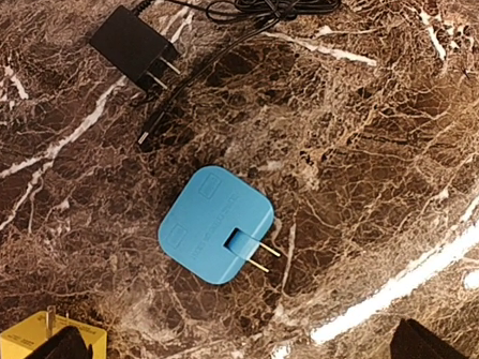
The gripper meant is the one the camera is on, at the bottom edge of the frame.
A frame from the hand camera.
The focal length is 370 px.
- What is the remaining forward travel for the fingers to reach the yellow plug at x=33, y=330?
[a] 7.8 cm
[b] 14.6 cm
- [a]
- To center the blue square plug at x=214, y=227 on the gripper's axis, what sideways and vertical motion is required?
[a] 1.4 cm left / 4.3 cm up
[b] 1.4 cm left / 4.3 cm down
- [b]
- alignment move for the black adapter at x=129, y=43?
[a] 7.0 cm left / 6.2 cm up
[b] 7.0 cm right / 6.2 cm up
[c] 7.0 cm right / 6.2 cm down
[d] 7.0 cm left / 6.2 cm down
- [a]
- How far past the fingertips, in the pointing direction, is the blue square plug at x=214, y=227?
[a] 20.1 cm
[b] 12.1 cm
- [b]
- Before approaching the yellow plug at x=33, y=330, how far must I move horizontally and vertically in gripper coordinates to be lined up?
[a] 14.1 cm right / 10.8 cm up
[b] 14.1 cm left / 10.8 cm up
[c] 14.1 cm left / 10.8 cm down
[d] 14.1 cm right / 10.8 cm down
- [c]
